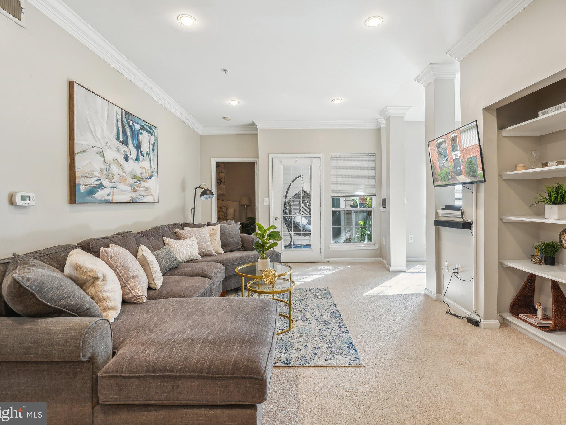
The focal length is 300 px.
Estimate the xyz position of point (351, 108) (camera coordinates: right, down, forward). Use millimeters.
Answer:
(1080, -1626, 4628)

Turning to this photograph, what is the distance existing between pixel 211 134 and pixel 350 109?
274cm

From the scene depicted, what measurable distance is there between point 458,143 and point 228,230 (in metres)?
3.01

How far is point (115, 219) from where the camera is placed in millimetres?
3028

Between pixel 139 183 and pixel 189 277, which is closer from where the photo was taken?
pixel 189 277

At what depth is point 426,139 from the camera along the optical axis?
331cm

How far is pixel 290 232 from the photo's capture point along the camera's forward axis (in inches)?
215

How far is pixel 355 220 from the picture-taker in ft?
17.9

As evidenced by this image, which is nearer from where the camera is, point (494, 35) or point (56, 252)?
point (56, 252)

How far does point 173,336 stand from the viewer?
1462mm

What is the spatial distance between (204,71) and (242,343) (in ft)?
9.79

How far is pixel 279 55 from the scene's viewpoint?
2946 mm

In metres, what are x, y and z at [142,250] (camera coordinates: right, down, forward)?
(-1.14, 0.31, 2.47)

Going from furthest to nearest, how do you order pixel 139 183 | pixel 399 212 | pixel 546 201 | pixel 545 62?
pixel 399 212 → pixel 139 183 → pixel 546 201 → pixel 545 62

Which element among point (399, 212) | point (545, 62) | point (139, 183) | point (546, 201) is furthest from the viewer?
point (399, 212)

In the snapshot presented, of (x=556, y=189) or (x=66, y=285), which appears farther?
(x=556, y=189)

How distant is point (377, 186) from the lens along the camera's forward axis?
5.35 meters

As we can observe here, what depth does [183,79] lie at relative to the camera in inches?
141

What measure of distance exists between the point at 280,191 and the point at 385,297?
272cm

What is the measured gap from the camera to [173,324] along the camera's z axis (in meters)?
1.62

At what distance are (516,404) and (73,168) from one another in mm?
3329

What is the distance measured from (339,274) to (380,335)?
211 cm

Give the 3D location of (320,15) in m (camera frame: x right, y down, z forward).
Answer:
(0.29, -1.54, 2.32)
